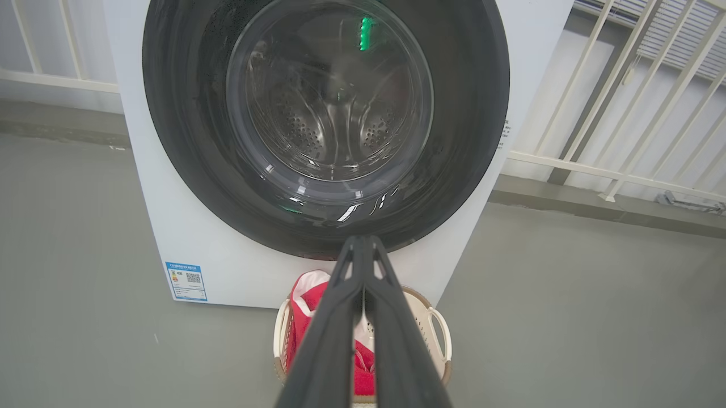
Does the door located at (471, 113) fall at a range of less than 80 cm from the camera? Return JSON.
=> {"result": true}
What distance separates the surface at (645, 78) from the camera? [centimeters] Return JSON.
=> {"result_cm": 120.9}
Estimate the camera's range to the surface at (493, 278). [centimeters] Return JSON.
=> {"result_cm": 83.9}
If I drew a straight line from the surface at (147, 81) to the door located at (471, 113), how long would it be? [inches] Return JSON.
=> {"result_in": 16.6}
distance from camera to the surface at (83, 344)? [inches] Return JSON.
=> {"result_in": 19.0}
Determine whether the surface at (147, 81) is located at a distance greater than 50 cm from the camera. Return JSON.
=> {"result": false}
